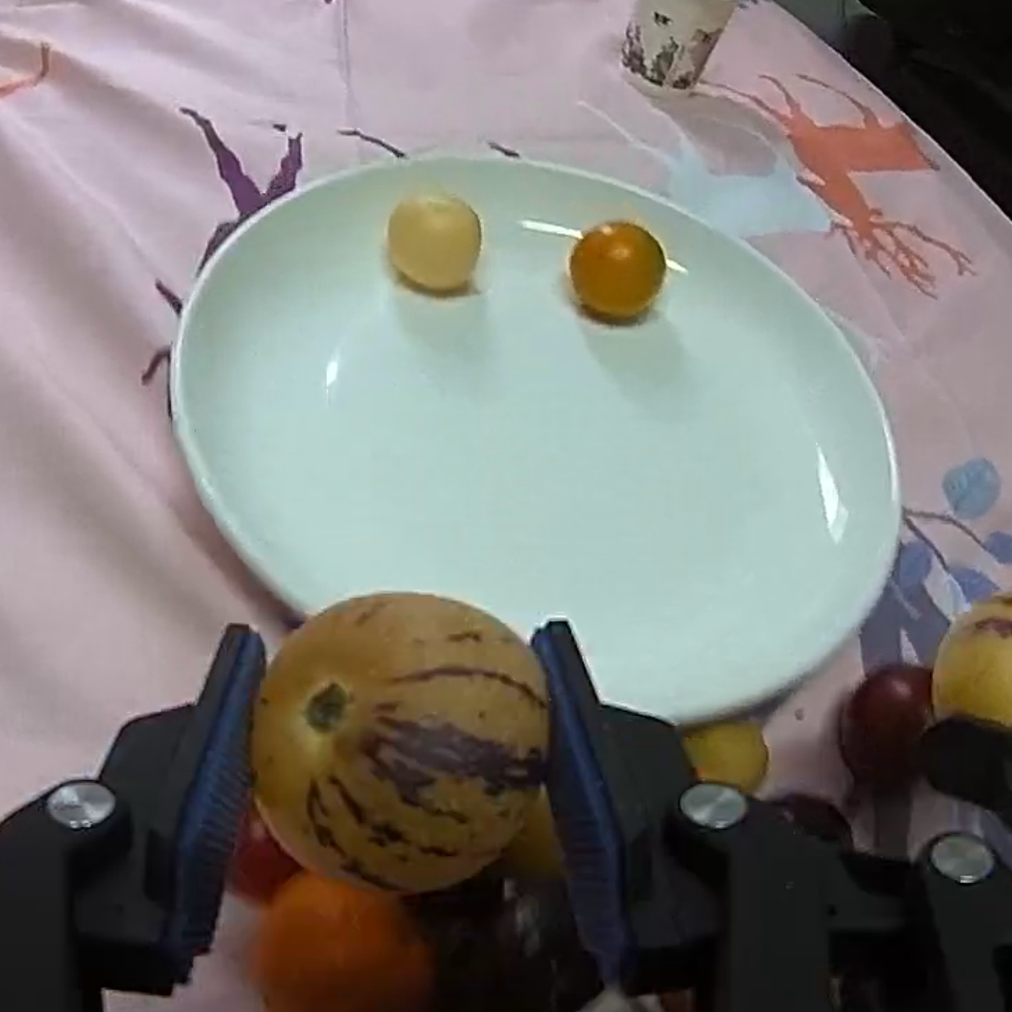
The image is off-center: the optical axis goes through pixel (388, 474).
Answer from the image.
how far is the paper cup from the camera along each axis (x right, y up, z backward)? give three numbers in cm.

[17.8, 24.8, -46.6]

